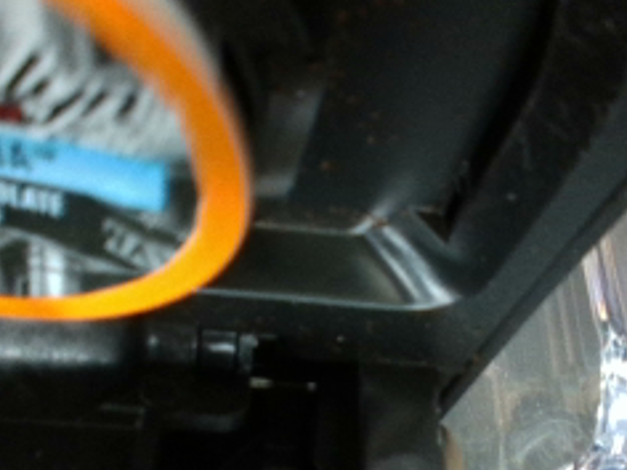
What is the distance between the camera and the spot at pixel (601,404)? 15.1 centimeters.
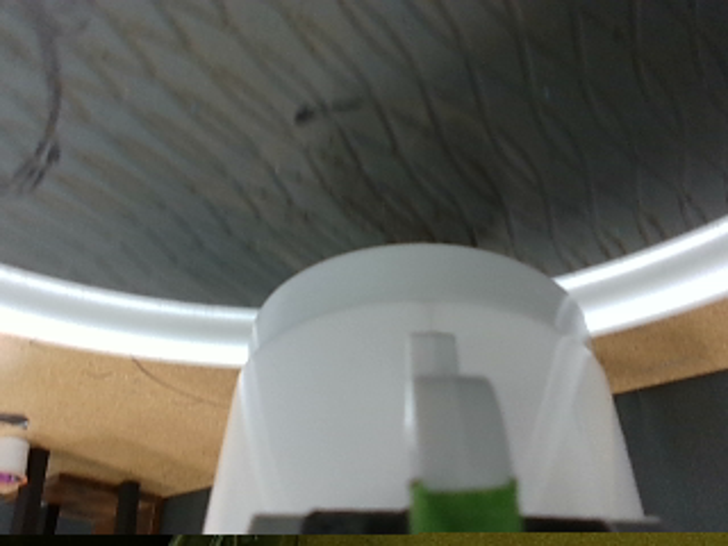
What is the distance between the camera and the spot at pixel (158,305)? 19.8 centimeters.
